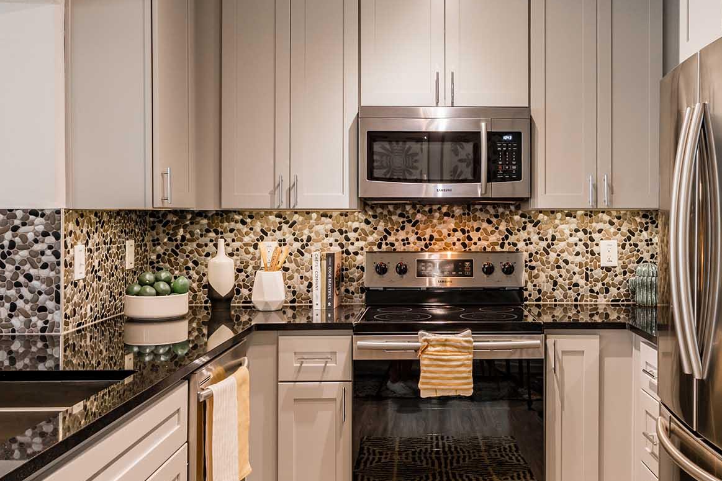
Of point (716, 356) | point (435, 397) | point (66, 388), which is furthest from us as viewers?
point (435, 397)

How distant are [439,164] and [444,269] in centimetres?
51

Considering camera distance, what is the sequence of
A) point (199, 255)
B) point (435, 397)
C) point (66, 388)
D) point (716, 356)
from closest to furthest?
point (716, 356), point (66, 388), point (435, 397), point (199, 255)

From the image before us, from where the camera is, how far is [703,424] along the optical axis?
6.43 feet

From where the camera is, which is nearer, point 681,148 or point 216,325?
point 681,148

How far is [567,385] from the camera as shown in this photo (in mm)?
3157

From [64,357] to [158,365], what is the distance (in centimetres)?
32

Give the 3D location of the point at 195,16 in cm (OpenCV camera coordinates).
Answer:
(-72, -100, 353)

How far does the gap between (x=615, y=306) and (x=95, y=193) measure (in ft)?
7.59

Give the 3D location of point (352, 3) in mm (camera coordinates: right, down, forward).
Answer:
(-29, -1075, 3499)

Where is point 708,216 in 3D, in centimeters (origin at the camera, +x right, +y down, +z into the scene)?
(88, -6, 187)

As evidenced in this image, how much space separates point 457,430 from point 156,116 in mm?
1673

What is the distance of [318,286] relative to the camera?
358 cm

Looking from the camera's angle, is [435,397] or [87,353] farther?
[435,397]

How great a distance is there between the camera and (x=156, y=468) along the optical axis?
220 centimetres

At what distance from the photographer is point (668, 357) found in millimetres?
2239

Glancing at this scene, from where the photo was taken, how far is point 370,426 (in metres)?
3.15

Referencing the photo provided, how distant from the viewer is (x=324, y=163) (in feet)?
11.6

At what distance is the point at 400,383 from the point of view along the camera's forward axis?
3.11 meters

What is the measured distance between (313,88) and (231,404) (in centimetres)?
151

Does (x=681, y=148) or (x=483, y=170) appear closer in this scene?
(x=681, y=148)

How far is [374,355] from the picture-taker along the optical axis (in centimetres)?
313

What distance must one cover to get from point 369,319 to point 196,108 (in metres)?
1.22
